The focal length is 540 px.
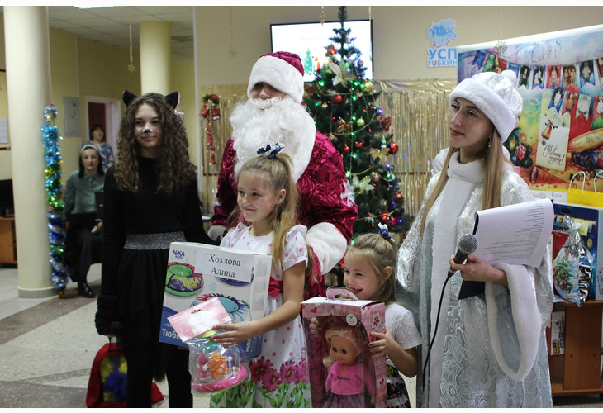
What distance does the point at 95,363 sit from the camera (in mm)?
2850

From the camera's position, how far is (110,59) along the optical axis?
10930 millimetres

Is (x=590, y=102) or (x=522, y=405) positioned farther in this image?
(x=590, y=102)

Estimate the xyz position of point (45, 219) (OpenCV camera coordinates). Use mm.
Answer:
(-2510, 125, 5309)

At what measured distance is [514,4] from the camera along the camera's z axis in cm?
608

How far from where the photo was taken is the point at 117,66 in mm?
11266

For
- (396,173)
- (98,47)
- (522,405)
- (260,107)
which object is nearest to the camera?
(522,405)

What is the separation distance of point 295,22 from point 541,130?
3.71m

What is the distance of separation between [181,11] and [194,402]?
21.5 ft

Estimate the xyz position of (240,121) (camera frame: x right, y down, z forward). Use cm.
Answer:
(-26, -36, 232)

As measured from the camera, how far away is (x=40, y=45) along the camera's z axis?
5203 mm

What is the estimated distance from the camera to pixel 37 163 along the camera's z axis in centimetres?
520

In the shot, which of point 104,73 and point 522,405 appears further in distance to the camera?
point 104,73

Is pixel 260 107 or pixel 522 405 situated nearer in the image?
pixel 522 405

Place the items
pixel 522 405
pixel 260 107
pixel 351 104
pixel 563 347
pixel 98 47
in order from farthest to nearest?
pixel 98 47
pixel 351 104
pixel 563 347
pixel 260 107
pixel 522 405

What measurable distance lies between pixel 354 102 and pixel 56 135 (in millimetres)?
2903

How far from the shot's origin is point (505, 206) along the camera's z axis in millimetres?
1463

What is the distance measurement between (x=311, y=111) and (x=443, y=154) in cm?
115

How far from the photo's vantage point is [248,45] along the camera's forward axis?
6.70m

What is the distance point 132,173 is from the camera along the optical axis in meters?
2.17

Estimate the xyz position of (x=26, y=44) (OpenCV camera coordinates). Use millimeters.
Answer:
(-2599, -1531, 5117)

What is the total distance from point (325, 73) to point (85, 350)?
277 cm

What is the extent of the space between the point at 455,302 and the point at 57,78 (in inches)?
359
